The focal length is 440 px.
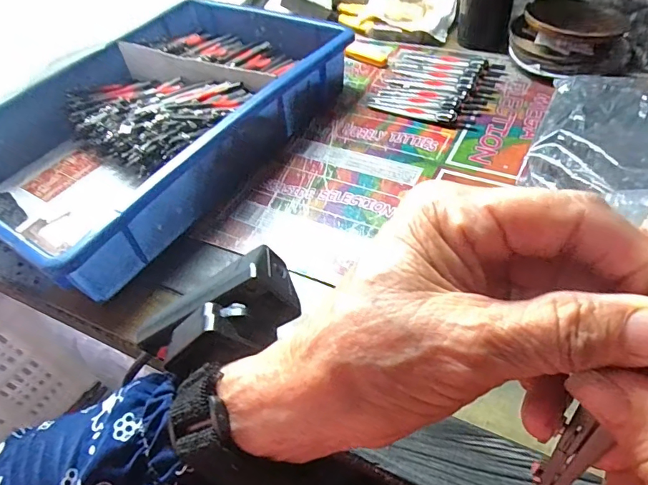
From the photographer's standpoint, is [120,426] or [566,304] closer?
[566,304]

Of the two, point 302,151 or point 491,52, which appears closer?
point 302,151

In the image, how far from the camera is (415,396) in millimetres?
118

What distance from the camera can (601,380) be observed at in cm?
11.8

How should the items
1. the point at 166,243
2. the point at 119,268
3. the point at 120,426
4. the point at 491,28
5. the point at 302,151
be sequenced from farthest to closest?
the point at 491,28
the point at 302,151
the point at 166,243
the point at 119,268
the point at 120,426

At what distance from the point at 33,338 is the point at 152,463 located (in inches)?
23.40

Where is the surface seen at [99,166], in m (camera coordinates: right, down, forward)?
(-0.260, -0.087, 0.518)

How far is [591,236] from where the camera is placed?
0.407ft

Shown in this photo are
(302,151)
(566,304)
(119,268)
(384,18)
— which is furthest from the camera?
(384,18)

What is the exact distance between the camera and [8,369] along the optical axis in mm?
611

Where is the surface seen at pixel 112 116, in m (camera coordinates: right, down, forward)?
(-0.221, -0.131, 0.469)

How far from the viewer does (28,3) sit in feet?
2.101

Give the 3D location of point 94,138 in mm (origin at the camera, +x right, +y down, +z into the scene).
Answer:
(-270, -122, 528)

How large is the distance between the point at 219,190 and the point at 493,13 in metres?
0.423

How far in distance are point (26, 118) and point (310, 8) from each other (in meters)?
0.415

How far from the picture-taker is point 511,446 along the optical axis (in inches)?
10.96

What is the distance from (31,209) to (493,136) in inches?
20.04

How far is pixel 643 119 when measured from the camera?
410 mm

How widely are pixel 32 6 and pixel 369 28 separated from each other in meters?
0.480

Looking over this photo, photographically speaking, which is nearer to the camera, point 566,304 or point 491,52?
point 566,304

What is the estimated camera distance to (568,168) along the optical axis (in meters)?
0.408

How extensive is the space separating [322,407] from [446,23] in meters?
0.651

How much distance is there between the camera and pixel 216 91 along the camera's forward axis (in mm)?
491
